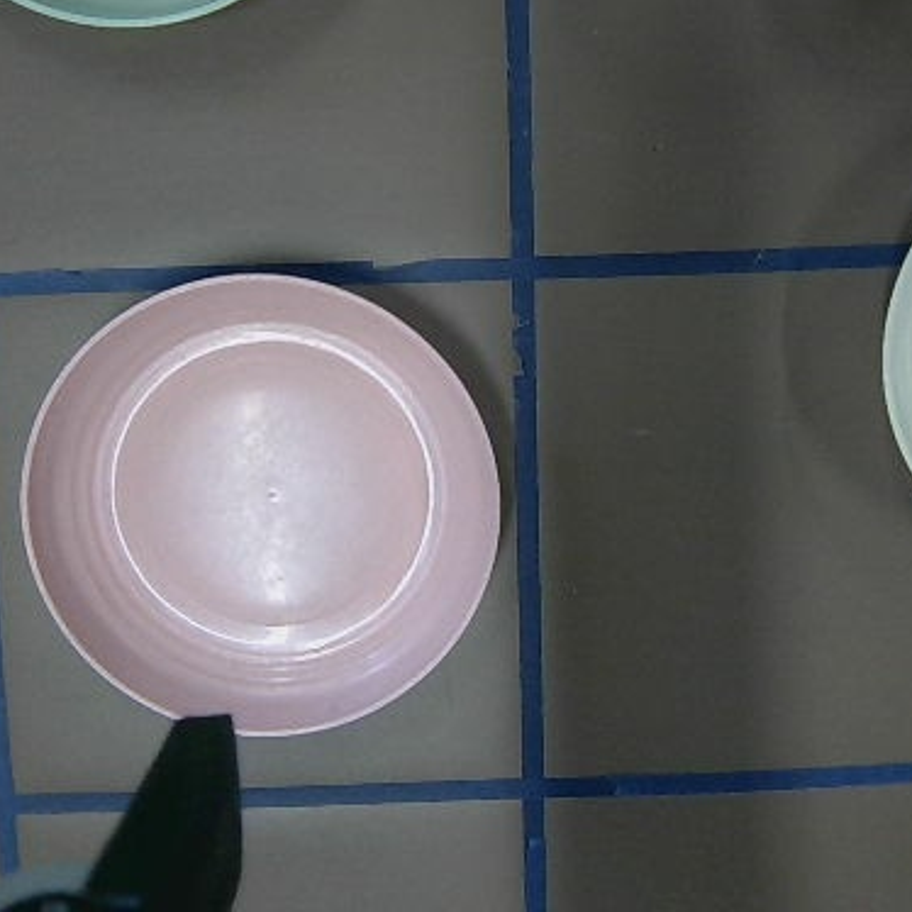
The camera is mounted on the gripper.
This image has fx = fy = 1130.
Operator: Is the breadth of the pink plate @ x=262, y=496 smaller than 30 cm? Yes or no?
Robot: yes
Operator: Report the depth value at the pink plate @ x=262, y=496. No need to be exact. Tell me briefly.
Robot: The pink plate @ x=262, y=496 appears at a camera distance of 20 in.
